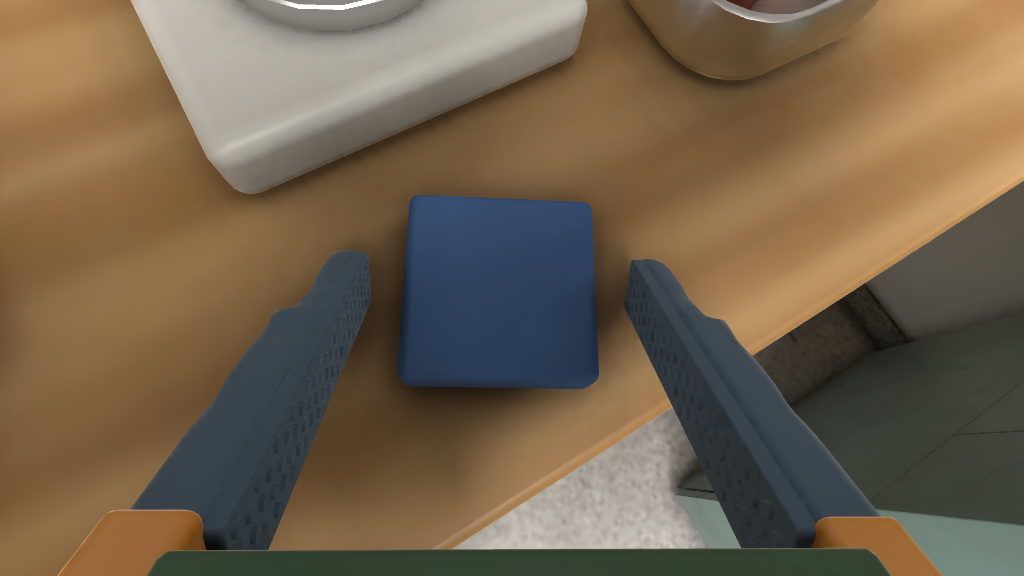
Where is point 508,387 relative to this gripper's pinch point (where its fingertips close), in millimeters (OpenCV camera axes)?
(3, 34, 1)

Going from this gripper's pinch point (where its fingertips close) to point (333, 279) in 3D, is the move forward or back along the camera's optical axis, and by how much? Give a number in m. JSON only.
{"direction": "back", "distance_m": 0.026}

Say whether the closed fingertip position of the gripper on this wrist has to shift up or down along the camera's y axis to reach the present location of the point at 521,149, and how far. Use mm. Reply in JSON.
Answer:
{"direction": "up", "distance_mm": 49}

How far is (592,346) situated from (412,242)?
6.4 centimetres

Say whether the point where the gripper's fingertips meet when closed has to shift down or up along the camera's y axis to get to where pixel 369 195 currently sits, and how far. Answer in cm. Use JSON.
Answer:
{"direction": "up", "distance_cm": 3.0}

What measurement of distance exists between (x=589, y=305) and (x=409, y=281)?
0.182 ft

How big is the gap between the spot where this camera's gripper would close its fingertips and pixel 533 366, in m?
0.029

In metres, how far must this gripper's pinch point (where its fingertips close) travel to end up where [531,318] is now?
0.016

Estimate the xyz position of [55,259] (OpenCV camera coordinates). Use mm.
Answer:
(-148, -9, 174)

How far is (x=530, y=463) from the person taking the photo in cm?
16.7

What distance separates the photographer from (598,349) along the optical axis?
0.180 meters

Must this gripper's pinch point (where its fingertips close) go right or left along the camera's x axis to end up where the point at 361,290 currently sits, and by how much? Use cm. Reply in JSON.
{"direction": "left", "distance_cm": 3.9}

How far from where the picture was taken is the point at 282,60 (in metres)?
0.169

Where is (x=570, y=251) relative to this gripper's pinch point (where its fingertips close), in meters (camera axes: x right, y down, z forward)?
(0.022, -0.009, 0.002)

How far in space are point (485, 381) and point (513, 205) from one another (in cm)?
5.7

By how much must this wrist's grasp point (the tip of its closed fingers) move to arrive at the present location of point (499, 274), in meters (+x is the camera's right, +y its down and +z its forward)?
(0.000, -0.002, -0.002)

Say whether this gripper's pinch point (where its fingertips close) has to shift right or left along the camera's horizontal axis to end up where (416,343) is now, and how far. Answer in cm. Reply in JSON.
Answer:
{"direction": "left", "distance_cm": 2.4}

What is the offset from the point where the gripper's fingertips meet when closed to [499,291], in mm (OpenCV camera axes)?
(0, 4, -4)

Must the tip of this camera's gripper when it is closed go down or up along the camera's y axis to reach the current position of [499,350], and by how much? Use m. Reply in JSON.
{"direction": "down", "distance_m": 0.021}

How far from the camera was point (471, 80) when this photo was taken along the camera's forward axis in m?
0.189
